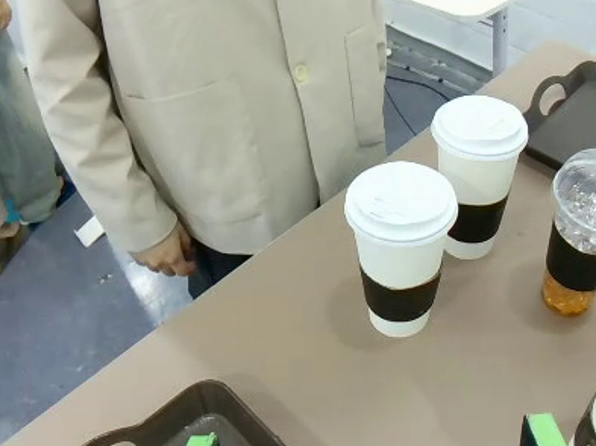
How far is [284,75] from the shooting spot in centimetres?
59.3

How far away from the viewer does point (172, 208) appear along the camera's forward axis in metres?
0.69

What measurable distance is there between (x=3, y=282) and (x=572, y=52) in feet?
6.41

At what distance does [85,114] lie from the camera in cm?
55.8

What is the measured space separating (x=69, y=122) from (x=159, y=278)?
1269 millimetres

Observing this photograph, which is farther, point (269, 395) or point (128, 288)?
point (128, 288)

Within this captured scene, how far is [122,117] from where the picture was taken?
24.26 inches

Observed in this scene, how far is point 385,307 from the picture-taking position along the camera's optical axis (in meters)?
0.49

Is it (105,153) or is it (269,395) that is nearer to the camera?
(269,395)

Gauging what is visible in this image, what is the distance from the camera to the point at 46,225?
205.0 centimetres

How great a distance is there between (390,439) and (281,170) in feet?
1.12

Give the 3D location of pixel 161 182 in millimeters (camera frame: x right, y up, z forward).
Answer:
(-170, 52, 674)

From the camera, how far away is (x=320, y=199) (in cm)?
73.4

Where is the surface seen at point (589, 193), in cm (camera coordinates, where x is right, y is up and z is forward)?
(24.7, 2.9, 42.2)

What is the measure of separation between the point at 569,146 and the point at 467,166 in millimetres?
308

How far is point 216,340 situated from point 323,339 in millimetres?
111

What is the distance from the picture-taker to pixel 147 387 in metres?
0.52

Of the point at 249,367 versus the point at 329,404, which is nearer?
the point at 329,404

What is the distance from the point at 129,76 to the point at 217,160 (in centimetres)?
13.7

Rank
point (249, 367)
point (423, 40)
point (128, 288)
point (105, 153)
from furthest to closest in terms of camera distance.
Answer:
point (423, 40), point (128, 288), point (105, 153), point (249, 367)

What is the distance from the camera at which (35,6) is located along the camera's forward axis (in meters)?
0.47

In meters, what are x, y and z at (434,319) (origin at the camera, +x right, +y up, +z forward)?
(0.137, -0.095, 0.533)

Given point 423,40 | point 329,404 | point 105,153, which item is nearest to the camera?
point 329,404
